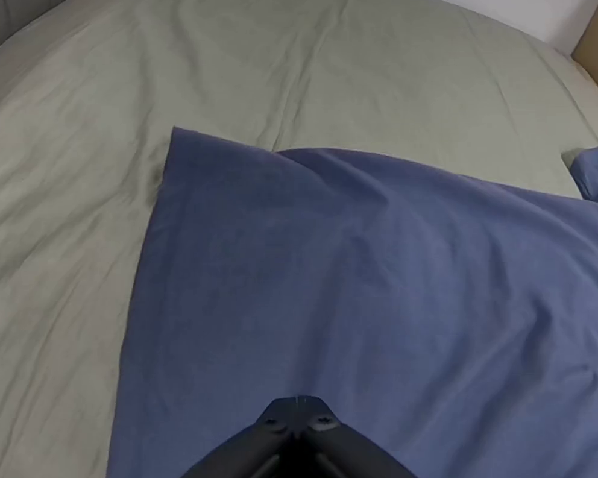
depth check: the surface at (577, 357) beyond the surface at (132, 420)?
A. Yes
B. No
A
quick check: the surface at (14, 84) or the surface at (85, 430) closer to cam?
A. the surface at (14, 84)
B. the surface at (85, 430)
B
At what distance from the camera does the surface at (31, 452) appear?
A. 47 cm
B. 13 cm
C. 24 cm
B
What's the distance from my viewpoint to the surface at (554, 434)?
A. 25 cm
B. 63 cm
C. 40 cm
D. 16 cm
D
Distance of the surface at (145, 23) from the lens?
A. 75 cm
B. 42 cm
B
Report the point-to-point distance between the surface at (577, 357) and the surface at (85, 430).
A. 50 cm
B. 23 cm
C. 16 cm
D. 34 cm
D
